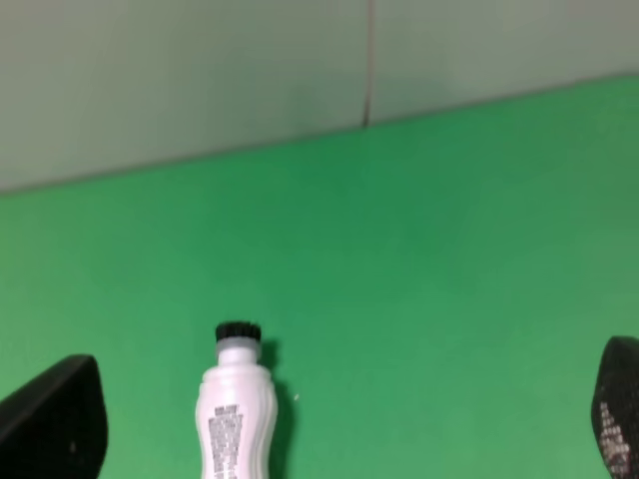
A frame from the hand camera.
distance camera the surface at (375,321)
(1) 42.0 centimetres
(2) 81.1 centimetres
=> (1) 42.0 centimetres
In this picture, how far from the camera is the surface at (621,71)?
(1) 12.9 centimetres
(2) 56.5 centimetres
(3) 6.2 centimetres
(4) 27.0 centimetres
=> (2) 56.5 centimetres
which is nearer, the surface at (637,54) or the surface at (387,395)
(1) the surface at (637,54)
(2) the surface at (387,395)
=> (2) the surface at (387,395)
